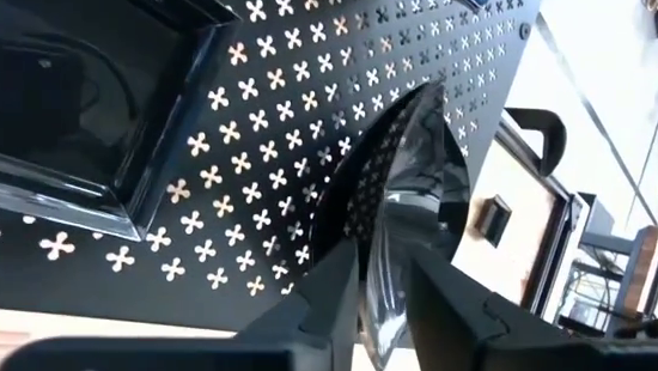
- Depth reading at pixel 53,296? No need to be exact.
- Roughly 108 mm from the viewpoint.
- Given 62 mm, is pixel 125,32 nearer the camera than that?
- no
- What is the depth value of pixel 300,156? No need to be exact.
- I'd estimate 150 mm.
